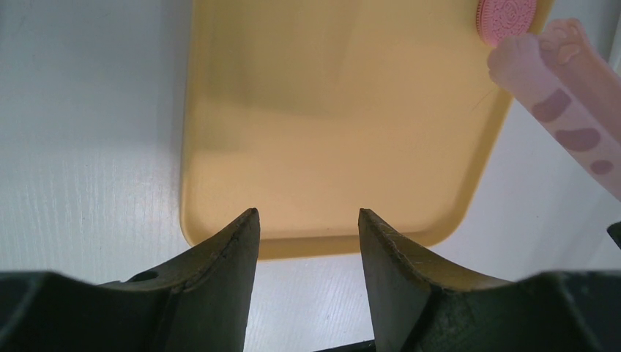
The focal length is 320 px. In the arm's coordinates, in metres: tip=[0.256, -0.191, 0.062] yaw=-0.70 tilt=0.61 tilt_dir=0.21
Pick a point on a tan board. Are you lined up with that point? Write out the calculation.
Tan board: pixel (346, 105)
Going straight down, the gripper lands at: (274, 173)
Offset right in the image ≈ 0.047 m
Offset up in the image ≈ 0.039 m
Image right, in the arm's axes = (cos(yaw), sin(yaw)) = (cos(-0.70), sin(-0.70)) = (0.765, -0.644)
Image up, in the arm's axes = (-sin(yaw), cos(yaw)) = (0.644, 0.765)
Move = offset right * image right + offset up * image up = 0.047 * (0.765, -0.644) + 0.039 * (0.644, 0.765) = (0.061, 0.000) m
Goal = tip + move = (0.256, -0.191) + (0.061, 0.000) = (0.317, -0.191) m
Distance to move = sqrt(0.061^2 + 0.000^2) = 0.061 m
Lined up (within 0.02 m)? 0.061 >= 0.02, so no
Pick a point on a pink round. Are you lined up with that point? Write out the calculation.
Pink round: pixel (505, 16)
Going straight down, the gripper lands at: (274, 173)
Offset right in the image ≈ 0.162 m
Offset up in the image ≈ 0.090 m
Image right, in the arm's axes = (cos(yaw), sin(yaw)) = (cos(-0.70), sin(-0.70)) = (0.765, -0.644)
Image up, in the arm's axes = (-sin(yaw), cos(yaw)) = (0.644, 0.765)
Move = offset right * image right + offset up * image up = 0.162 * (0.765, -0.644) + 0.090 * (0.644, 0.765) = (0.182, -0.035) m
Goal = tip + move = (0.256, -0.191) + (0.182, -0.035) = (0.438, -0.226) m
Distance to move = sqrt(0.182^2 + (-0.035)^2) = 0.185 m
Lined up (within 0.02 m)? 0.185 >= 0.02, so no
